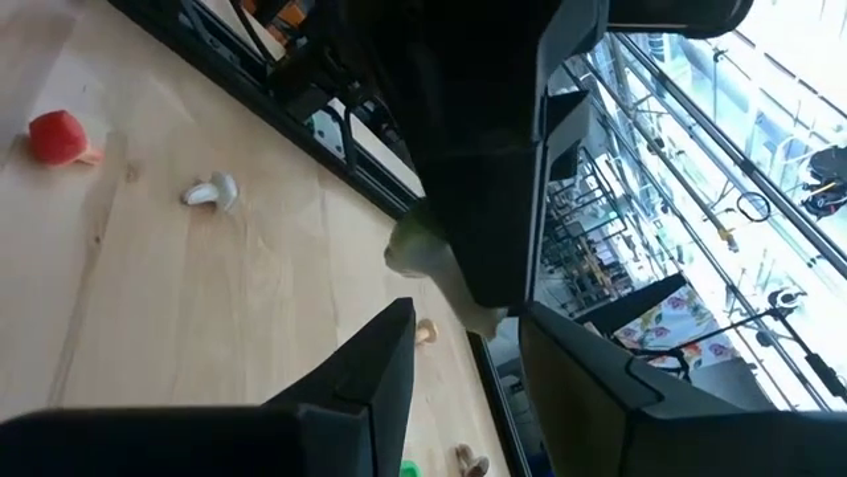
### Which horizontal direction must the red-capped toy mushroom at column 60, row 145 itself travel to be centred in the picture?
right

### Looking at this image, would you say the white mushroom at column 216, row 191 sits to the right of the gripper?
nope

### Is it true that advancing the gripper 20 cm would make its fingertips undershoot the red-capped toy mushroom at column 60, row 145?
nope

